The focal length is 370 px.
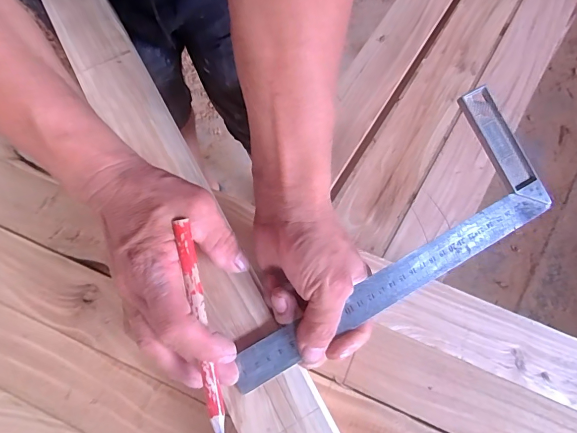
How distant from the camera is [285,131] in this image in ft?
0.862

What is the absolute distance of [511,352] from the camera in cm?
31.3

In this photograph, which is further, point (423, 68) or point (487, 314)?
point (423, 68)

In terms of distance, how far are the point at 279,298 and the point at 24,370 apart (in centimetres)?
25.0

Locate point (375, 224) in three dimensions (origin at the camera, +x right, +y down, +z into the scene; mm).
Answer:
(101, 9, 416)

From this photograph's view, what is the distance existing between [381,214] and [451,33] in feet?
0.944

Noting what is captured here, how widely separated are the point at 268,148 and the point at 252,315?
0.131 meters

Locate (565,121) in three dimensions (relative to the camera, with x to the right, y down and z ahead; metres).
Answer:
(0.992, -0.339, 1.218)

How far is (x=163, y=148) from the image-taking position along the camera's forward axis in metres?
0.352

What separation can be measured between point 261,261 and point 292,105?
4.76 inches

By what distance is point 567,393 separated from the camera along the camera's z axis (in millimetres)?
299

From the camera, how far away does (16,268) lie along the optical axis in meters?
0.385

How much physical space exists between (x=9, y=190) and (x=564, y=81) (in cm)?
162.4

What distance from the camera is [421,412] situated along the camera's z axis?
306mm

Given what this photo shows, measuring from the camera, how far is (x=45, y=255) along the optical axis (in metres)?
0.385

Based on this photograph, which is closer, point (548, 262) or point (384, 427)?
point (384, 427)

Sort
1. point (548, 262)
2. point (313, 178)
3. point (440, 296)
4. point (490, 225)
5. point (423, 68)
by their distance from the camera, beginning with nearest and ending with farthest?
point (313, 178)
point (490, 225)
point (440, 296)
point (423, 68)
point (548, 262)

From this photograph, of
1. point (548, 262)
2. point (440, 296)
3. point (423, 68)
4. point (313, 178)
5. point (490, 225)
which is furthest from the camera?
point (548, 262)

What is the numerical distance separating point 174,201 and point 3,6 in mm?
166

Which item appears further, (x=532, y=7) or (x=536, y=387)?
(x=532, y=7)

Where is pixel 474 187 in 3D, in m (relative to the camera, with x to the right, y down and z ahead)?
(0.221, -0.034, 0.416)

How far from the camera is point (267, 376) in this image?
27.9 centimetres

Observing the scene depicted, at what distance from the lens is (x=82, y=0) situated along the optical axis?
1.376 ft
